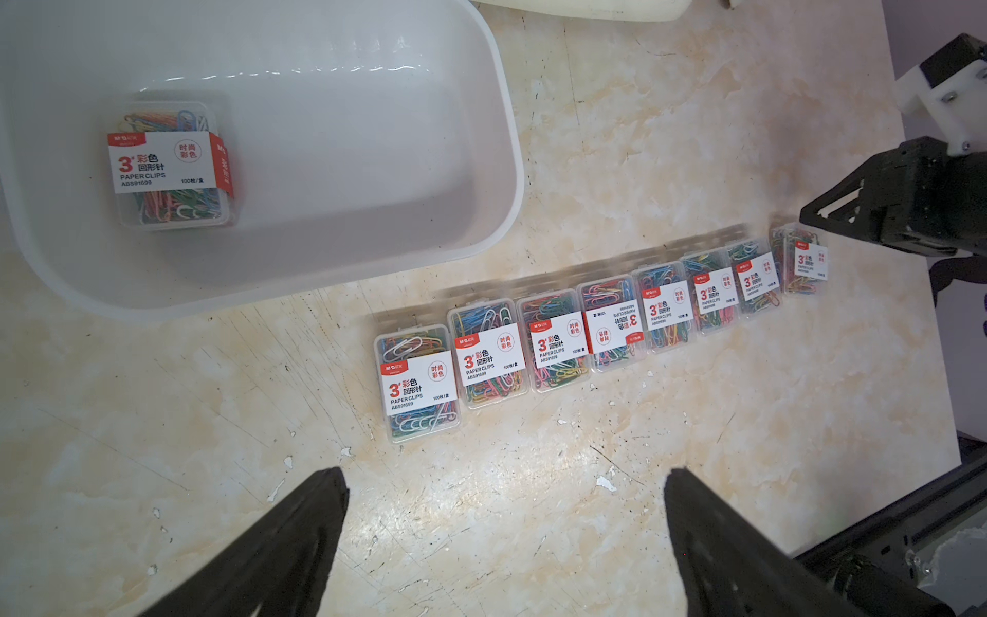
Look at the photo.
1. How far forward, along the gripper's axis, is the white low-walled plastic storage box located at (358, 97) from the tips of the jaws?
Something like 221 millimeters.
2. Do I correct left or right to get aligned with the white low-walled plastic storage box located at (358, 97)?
For the white low-walled plastic storage box located at (358, 97), it's left.
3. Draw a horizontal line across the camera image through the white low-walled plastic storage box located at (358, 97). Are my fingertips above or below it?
The fingertips appear below the white low-walled plastic storage box located at (358, 97) in the camera image.
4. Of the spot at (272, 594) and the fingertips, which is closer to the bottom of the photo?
The spot at (272, 594) is nearer the bottom of the photo than the fingertips.
